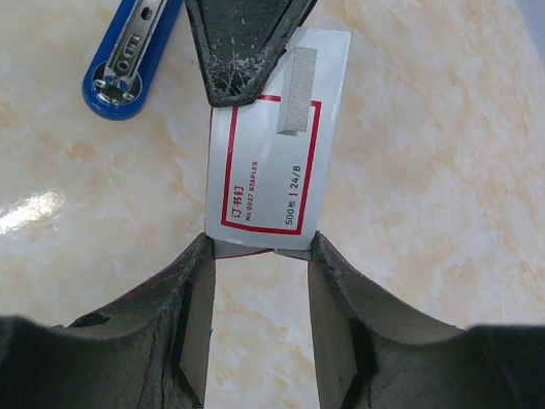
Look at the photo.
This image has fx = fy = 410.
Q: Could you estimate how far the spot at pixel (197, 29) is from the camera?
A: 10.9 centimetres
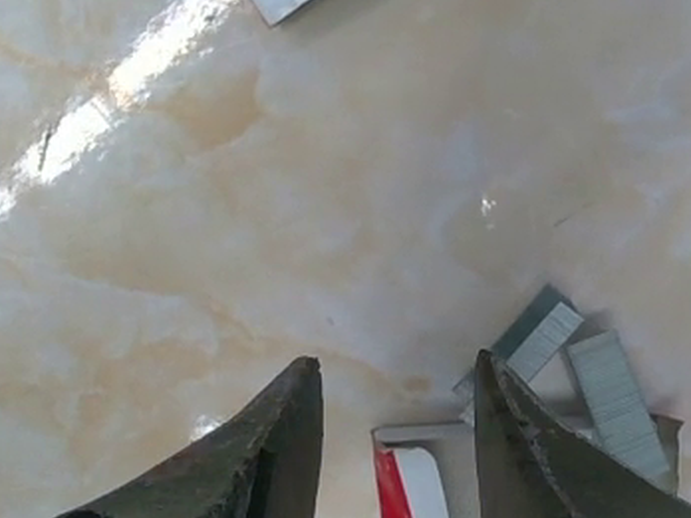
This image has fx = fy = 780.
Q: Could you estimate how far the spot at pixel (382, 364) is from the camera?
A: 18.5 centimetres
